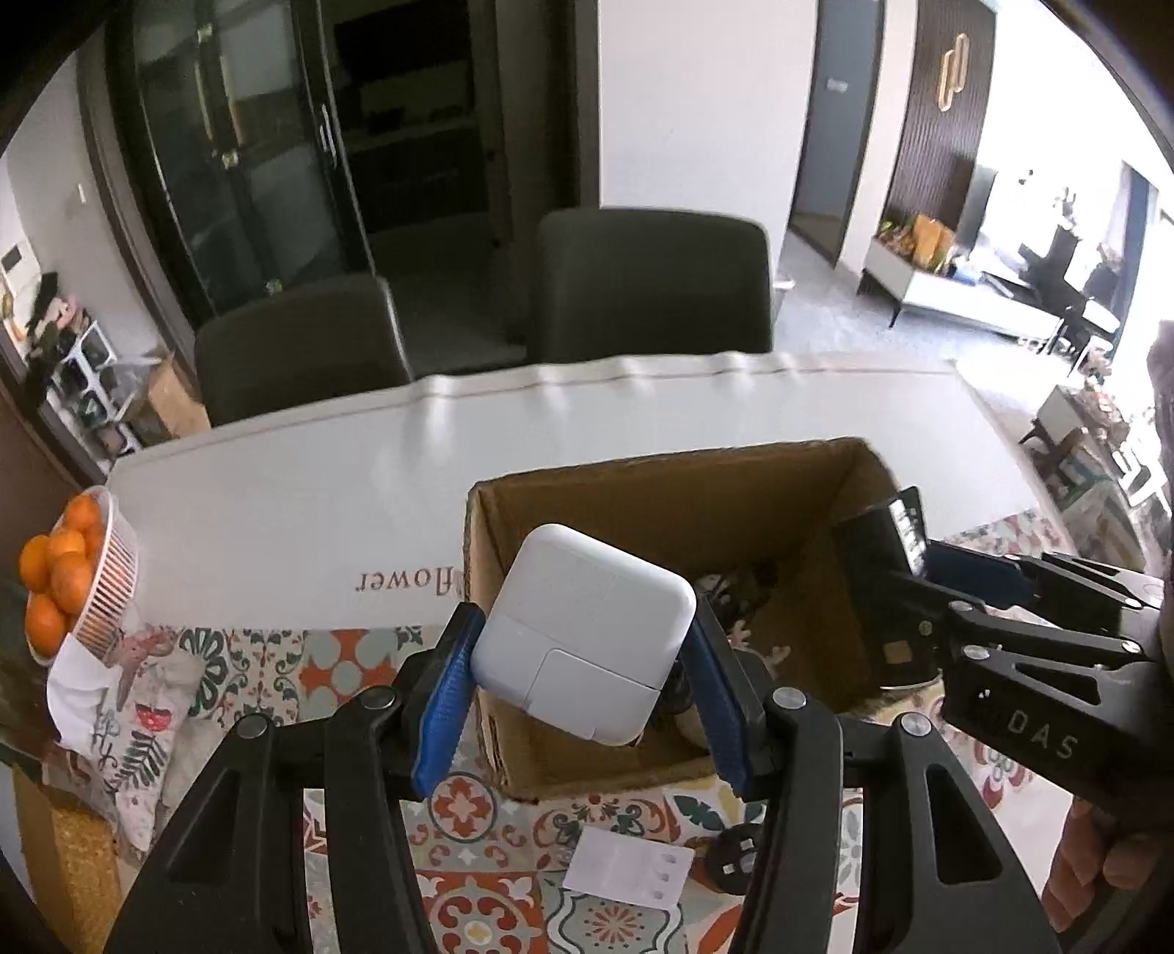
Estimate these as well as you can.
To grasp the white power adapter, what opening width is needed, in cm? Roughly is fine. 4 cm
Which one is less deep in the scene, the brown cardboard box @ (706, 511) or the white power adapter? the white power adapter
